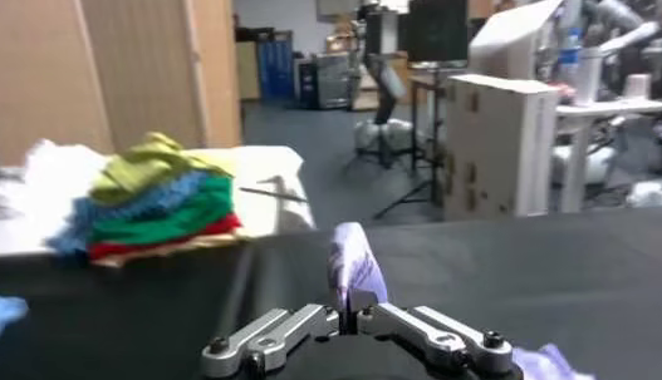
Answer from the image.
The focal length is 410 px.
The picture puts the spot at column 168, row 190 at a depth of 65 centimetres.
The spot at column 60, row 270 lies at roughly 58 centimetres from the camera.
The camera depth at the spot at column 353, row 208 is 273 centimetres.
